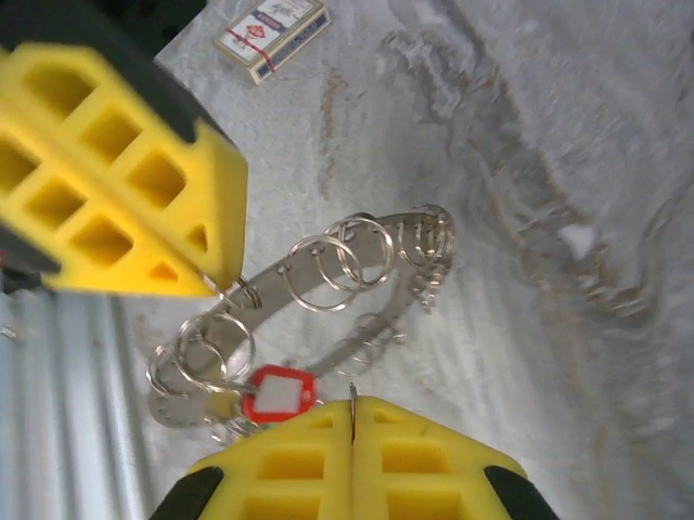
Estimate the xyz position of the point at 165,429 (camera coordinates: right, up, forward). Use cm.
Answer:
(-11.4, -10.5, 26.2)

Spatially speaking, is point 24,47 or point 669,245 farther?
point 669,245

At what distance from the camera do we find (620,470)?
0.203 metres

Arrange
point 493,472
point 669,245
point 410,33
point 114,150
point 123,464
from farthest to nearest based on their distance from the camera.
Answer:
point 410,33 > point 123,464 > point 669,245 > point 114,150 > point 493,472

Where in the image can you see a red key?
(279, 392)

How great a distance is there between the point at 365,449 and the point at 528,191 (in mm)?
241

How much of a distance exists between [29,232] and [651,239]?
286mm

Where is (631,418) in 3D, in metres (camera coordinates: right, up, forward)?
(0.142, -0.080, 0.210)

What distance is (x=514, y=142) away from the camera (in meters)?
0.285

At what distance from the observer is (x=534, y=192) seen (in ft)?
0.879

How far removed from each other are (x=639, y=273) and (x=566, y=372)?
0.071 m

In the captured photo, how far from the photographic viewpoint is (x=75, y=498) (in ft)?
0.847

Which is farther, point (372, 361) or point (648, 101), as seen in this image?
point (648, 101)

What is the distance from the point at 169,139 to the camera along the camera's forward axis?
90mm

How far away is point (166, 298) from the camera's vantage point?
0.979 feet

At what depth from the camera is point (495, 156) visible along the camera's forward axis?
284 mm

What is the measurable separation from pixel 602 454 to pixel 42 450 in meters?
0.334

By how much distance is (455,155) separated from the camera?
0.291 metres

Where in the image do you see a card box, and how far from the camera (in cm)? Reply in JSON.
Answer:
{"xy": [271, 34], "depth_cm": 35.4}

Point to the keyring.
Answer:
[364,250]
